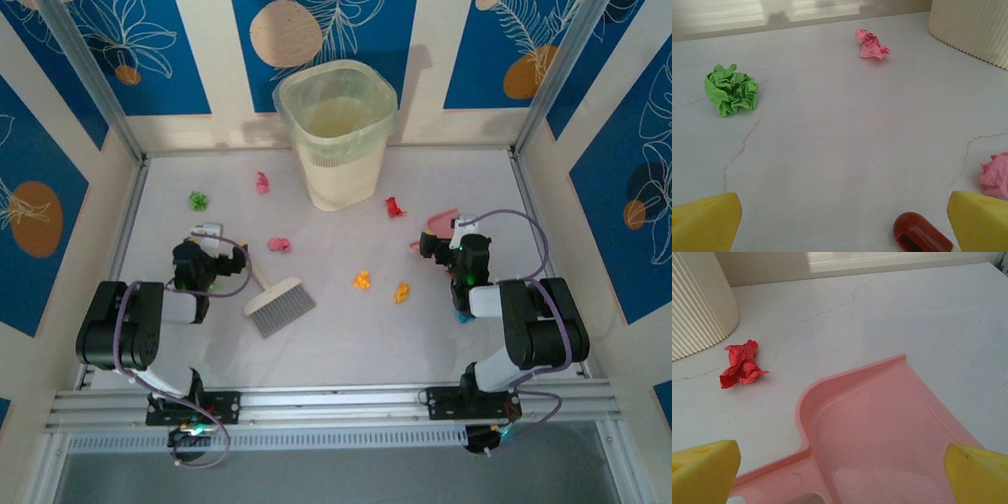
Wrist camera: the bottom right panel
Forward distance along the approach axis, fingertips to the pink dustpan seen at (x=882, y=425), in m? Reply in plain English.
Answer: To be level with the pink dustpan seen at (x=882, y=425), the gripper must still advance 0.07 meters.
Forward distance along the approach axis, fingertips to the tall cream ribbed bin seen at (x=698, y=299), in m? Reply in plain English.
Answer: To be level with the tall cream ribbed bin seen at (x=698, y=299), the gripper must still advance 0.18 meters.
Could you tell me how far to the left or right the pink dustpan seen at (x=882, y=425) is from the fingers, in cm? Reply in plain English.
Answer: The side-to-side move that centers the gripper on the pink dustpan seen at (x=882, y=425) is 4 centimeters to the right.
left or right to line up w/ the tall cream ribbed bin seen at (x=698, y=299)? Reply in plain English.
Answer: The side of the gripper that the tall cream ribbed bin seen at (x=698, y=299) is on is the left.
